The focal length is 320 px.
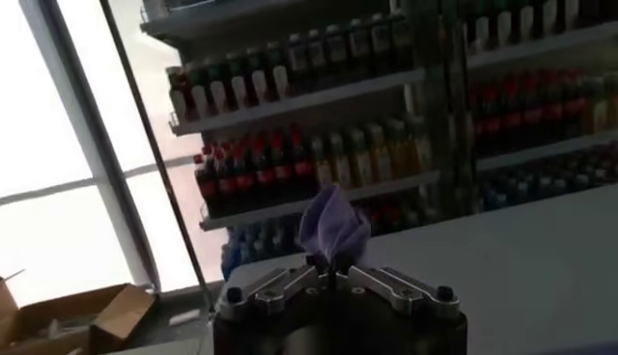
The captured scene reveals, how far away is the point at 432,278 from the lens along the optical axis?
0.483 meters

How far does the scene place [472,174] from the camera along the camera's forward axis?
1.019 m

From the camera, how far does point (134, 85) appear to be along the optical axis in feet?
3.196

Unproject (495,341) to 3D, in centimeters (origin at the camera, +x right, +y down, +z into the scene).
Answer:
(21.2, 17.9, 35.8)

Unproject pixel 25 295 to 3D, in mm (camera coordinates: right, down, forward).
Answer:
(-1795, 714, 2001)

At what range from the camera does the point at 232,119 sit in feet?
3.676

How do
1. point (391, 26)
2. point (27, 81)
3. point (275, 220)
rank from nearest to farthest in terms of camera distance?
point (391, 26)
point (275, 220)
point (27, 81)

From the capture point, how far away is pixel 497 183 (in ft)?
4.179

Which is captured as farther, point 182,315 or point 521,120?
point 182,315

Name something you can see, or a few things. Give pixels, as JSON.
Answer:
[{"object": "shirt", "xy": [333, 226]}]

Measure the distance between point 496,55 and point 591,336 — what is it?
3.220 ft

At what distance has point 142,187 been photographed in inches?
70.68

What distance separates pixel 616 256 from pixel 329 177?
0.799m

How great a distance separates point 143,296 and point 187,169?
0.919 meters

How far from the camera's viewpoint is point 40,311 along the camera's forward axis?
1.925 m

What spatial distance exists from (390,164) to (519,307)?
789 millimetres

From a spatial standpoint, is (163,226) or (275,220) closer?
(275,220)

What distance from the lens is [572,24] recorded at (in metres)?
1.057
